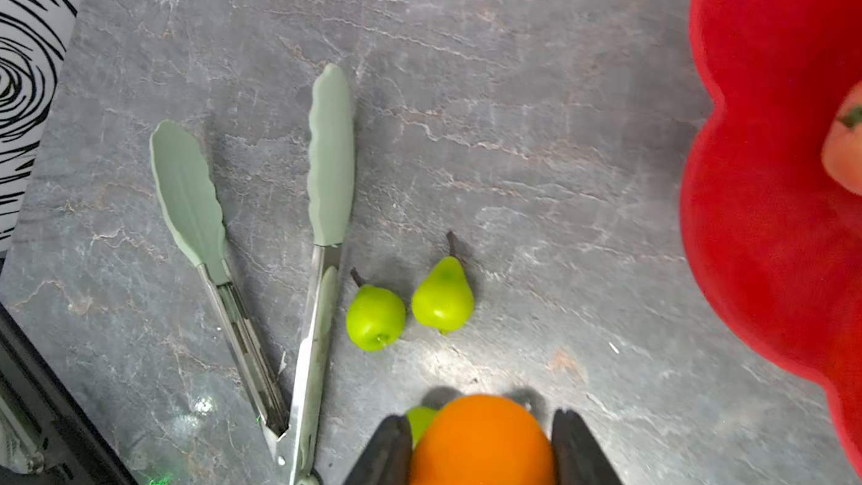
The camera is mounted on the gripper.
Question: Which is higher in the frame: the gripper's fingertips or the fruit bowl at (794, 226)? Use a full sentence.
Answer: The fruit bowl at (794, 226) is higher in the frame.

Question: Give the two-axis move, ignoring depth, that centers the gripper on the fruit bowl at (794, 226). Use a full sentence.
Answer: Depth aside, aligning with the fruit bowl at (794, 226) needs a move of 4.7 inches right and 0.3 inches up.

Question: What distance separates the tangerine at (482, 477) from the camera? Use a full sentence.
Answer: The depth of the tangerine at (482, 477) is 3.0 inches.

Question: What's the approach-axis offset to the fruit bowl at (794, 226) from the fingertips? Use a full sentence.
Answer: The axial distance from the jaws to the fruit bowl at (794, 226) is 3.0 inches.

